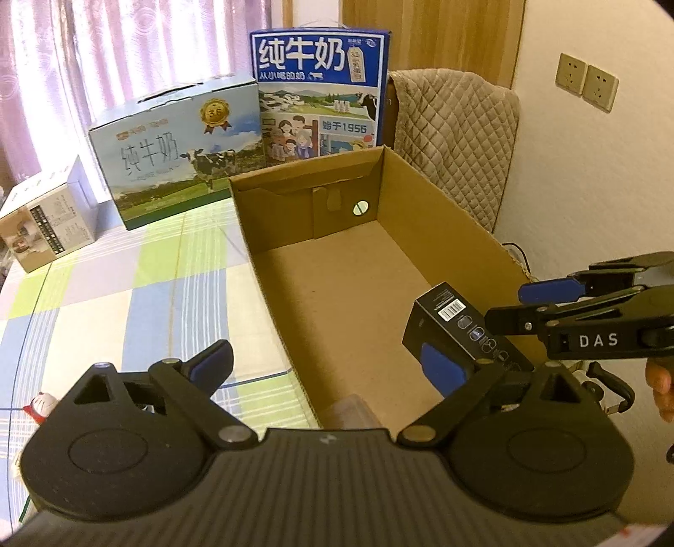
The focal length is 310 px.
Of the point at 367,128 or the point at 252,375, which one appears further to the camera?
the point at 367,128

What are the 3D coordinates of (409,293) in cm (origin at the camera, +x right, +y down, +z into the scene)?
(10.2, 3.1, 38.9)

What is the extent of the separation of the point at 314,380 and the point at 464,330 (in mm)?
156

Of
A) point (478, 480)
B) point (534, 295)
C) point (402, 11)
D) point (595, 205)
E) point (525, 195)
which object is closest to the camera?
point (478, 480)

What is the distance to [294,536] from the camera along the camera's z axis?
0.034 metres

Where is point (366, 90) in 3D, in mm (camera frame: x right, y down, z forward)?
(58, -278, 432)

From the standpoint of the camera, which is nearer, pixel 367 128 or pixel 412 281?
pixel 412 281

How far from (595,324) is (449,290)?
18.7 cm

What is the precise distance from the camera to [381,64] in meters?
0.396

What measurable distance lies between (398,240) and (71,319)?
499mm

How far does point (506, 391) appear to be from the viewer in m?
0.077

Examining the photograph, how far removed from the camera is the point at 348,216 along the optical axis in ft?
1.488

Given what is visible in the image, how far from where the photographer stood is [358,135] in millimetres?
493

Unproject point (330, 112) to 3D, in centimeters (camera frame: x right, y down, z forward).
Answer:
(0.3, -25.7, 47.4)

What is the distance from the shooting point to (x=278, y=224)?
0.412m

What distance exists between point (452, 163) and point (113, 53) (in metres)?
1.338

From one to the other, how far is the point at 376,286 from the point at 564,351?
0.929 ft

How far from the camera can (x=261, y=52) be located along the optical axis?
41.6cm

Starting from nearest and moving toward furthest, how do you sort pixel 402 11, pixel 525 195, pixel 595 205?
pixel 402 11, pixel 595 205, pixel 525 195

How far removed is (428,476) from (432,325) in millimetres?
240

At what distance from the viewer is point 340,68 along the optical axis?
0.415 meters

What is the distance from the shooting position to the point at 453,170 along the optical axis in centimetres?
70.4

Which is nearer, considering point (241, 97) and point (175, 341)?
point (175, 341)
